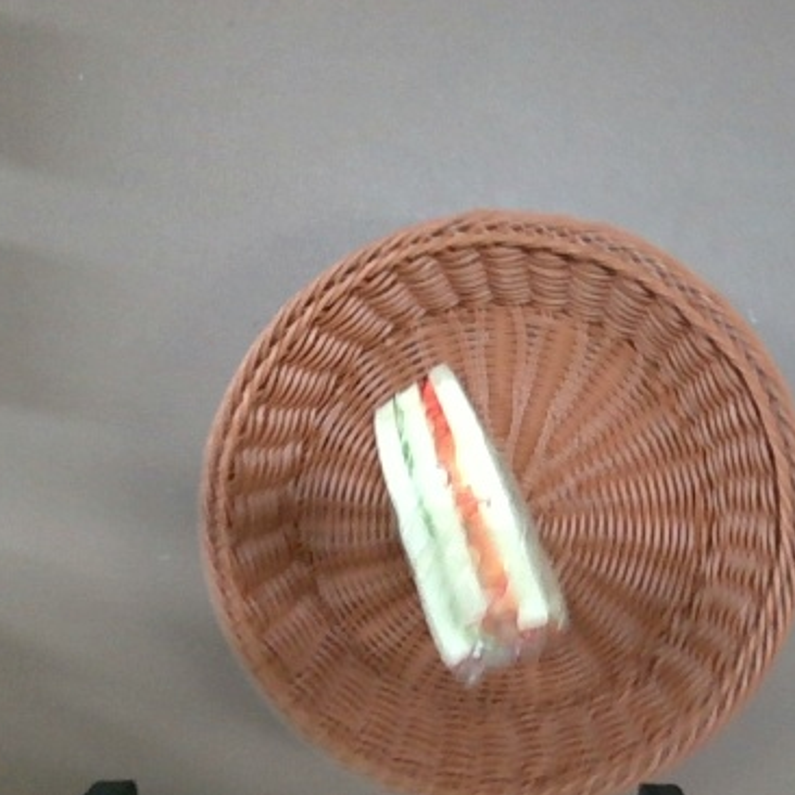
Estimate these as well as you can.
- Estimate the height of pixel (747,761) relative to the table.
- Measured up from the table, pixel (747,761) is at 0.0 centimeters.
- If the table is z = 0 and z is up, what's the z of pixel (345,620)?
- Measured up from the table, pixel (345,620) is at 1.6 centimeters.
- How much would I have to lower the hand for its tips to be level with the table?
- The fingertips are 30.2 centimeters off the table.
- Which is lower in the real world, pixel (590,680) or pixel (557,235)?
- Of pixel (590,680) and pixel (557,235), pixel (590,680) is lower.
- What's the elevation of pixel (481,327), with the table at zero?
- Relative to the table, the height of pixel (481,327) is 1.6 centimeters.
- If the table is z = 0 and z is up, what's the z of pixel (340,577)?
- Relative to the table, the height of pixel (340,577) is 1.6 centimeters.
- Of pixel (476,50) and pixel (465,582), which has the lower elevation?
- Of pixel (476,50) and pixel (465,582), pixel (476,50) is lower.
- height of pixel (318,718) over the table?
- Measured up from the table, pixel (318,718) is at 5.2 centimeters.
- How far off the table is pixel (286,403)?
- Relative to the table, the height of pixel (286,403) is 3.5 centimeters.
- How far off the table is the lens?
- The camera is 45.2 centimeters above the table.
